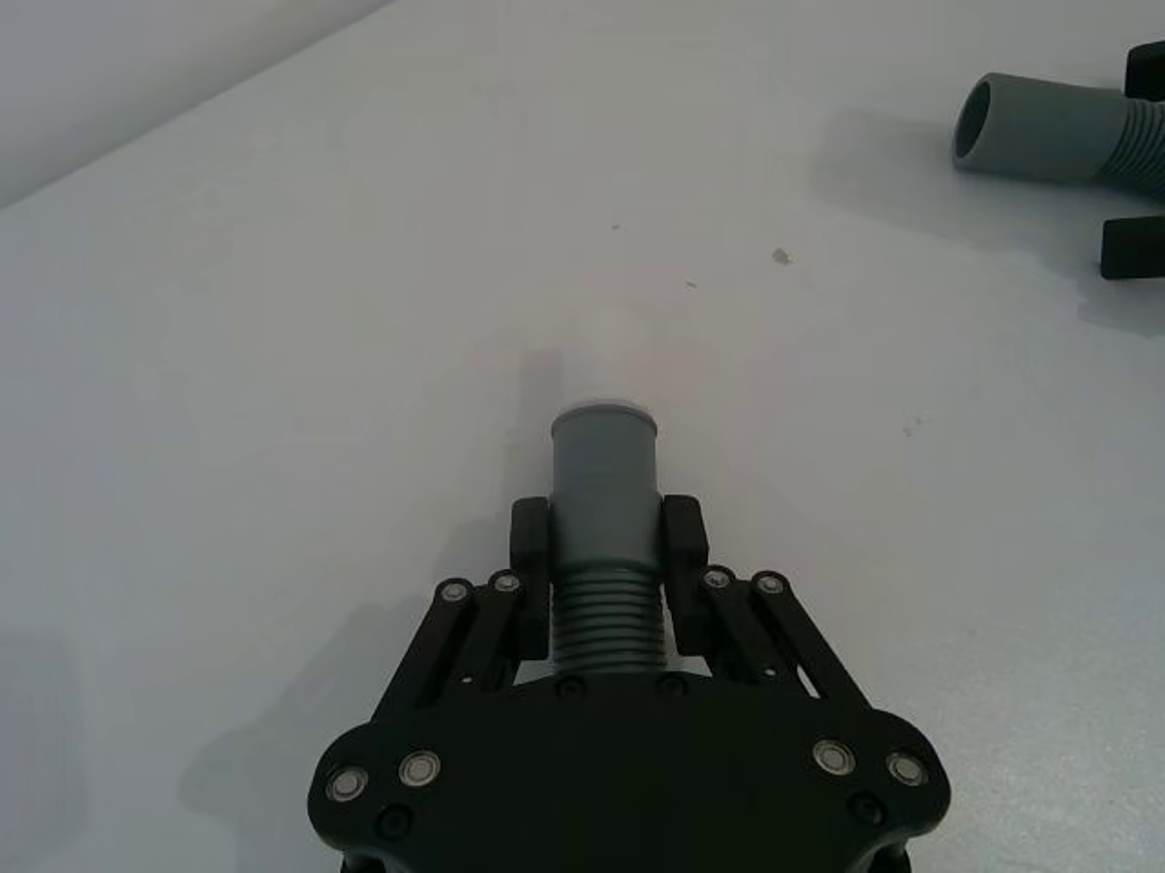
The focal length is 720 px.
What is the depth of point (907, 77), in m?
0.298
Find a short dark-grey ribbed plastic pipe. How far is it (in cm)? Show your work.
Location: (608, 608)
Edge pixels: (555, 540), (657, 536)
Span in pixels = sqrt((657 - 555)**2 + (540 - 536)**2) = 102 px
Physical span ~ 2.3 cm
Depth = focal length * physical span / span in pixels = 720 * 2.3 / 102 = 16.2 cm
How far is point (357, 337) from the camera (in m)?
0.225
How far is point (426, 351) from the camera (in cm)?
22.5
